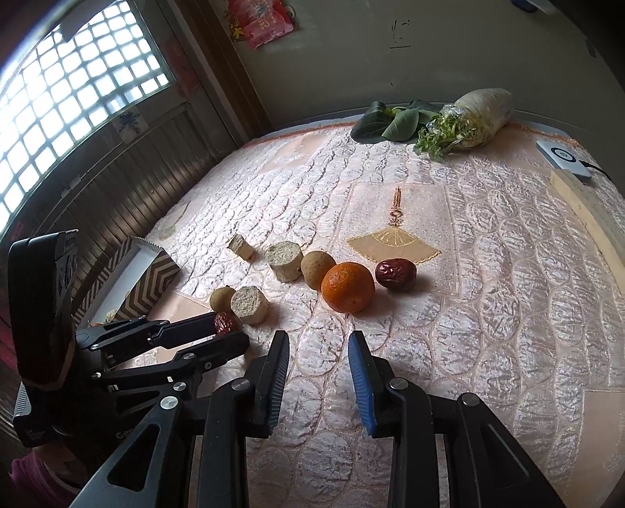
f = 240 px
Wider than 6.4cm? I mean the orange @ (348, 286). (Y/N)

N

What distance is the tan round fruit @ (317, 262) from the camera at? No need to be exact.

Roughly 17cm

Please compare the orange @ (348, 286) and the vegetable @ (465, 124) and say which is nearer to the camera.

The orange

